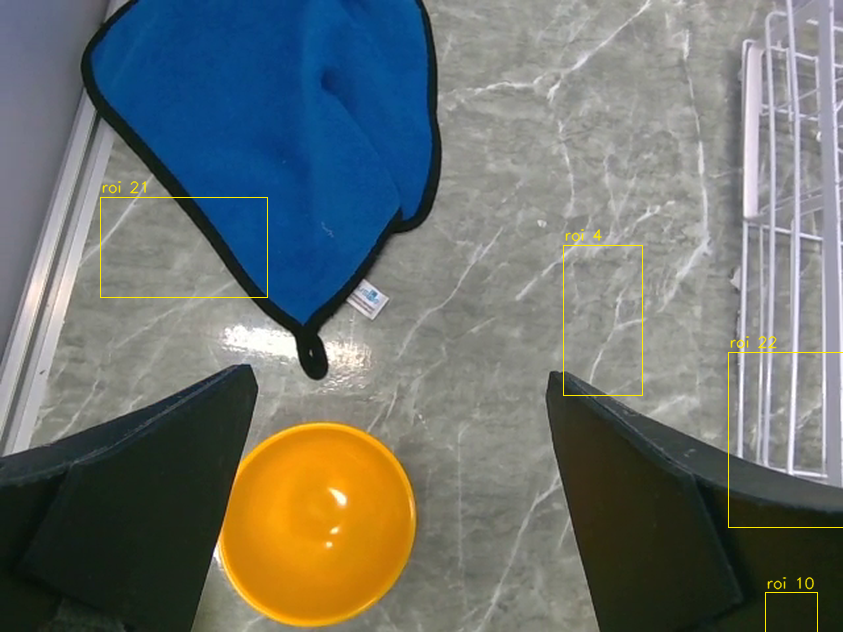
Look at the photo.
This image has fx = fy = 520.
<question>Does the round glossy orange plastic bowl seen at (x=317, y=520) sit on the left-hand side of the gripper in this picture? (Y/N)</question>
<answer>Y.</answer>
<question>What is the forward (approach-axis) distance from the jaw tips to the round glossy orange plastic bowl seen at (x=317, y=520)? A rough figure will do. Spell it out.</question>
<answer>Twenty-seven millimetres.</answer>
